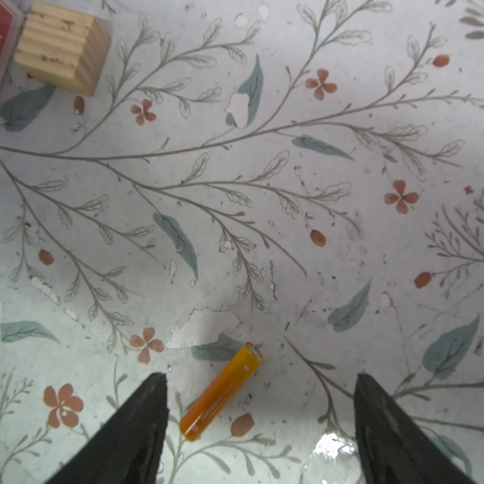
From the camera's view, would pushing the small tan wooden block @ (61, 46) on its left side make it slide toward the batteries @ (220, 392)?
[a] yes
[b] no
a

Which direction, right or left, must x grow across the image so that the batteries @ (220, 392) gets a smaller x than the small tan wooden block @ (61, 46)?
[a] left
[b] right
a

